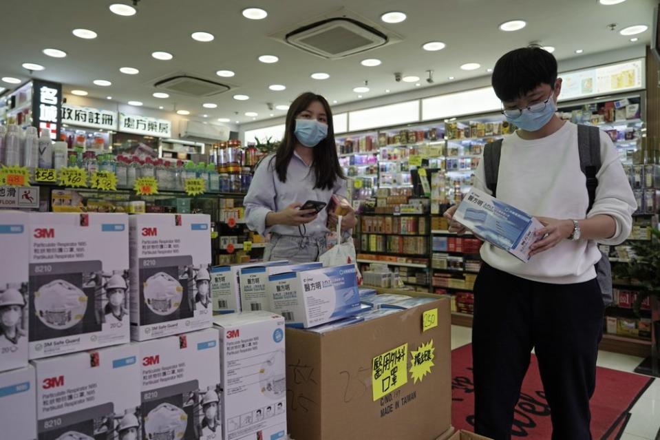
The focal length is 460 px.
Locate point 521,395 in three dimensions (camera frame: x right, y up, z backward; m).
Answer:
(1.31, -1.20, -3.12)

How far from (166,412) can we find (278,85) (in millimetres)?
8187

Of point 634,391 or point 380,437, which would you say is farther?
point 634,391

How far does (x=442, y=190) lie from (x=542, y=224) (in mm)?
4417

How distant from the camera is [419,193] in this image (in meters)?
5.91

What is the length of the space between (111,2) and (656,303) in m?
6.18

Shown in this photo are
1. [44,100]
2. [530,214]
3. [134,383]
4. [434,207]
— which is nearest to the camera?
[134,383]

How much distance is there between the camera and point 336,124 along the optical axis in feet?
34.1

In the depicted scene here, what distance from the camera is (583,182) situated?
4.31 ft

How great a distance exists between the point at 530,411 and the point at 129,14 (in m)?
5.66

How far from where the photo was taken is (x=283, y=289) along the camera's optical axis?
119cm

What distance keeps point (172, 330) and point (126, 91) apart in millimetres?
9484

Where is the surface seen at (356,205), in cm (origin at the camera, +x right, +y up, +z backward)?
(33, 18, -577)

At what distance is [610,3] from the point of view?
507 centimetres

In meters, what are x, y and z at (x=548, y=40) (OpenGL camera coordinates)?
(2.97, 2.44, -6.22)

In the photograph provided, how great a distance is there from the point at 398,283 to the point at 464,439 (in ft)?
6.79

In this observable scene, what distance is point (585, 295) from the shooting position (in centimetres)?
130

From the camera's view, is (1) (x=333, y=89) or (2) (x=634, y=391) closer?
(2) (x=634, y=391)

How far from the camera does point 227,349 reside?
1.02m

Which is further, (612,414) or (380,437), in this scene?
(612,414)

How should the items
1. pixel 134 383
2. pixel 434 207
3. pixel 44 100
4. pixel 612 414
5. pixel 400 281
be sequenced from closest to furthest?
pixel 134 383 < pixel 612 414 < pixel 400 281 < pixel 434 207 < pixel 44 100

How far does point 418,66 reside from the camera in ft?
24.2

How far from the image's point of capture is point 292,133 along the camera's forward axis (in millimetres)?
1892
